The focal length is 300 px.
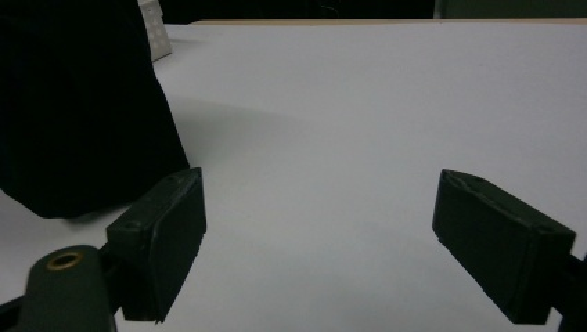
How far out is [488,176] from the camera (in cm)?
19.1

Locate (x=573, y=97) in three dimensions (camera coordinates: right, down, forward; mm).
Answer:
(222, -54, 236)

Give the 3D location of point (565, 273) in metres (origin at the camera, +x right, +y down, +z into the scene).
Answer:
(0.056, 0.022, 0.061)

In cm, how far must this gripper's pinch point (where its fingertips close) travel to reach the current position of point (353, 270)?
7.1

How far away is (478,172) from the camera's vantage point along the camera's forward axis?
0.195 m

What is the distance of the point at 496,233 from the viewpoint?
71 millimetres

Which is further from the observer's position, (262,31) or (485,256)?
(262,31)

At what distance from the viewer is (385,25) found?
43.4 centimetres

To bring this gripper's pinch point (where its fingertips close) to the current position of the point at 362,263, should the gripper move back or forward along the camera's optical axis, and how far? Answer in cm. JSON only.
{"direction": "forward", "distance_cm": 4.9}

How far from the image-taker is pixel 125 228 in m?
0.063

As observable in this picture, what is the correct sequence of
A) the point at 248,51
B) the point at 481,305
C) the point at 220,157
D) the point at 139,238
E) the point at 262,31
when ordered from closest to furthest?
1. the point at 139,238
2. the point at 481,305
3. the point at 220,157
4. the point at 248,51
5. the point at 262,31

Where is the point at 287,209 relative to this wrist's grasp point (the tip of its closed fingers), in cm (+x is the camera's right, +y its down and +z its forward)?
(-1.2, 2.0, 8.7)

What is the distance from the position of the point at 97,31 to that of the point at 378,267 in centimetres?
21.0

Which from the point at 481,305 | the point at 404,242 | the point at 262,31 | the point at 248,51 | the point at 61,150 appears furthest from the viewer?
the point at 262,31

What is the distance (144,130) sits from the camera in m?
0.211

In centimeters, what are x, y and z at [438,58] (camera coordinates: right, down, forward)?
(15.9, -11.7, 32.5)

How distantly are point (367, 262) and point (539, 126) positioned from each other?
171 mm

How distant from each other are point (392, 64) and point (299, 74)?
0.105m

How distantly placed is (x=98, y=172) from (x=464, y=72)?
13.06 inches

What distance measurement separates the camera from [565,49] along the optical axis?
0.963 ft

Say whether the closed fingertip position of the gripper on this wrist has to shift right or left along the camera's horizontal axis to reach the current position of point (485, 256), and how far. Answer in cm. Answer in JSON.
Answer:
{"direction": "right", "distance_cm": 3.9}

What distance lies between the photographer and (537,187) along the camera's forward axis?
179mm

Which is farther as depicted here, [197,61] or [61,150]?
[197,61]

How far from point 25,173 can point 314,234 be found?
0.625 ft

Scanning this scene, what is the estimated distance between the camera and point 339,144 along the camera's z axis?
24.2cm

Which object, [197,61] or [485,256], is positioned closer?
[485,256]

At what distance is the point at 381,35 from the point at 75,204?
394 mm
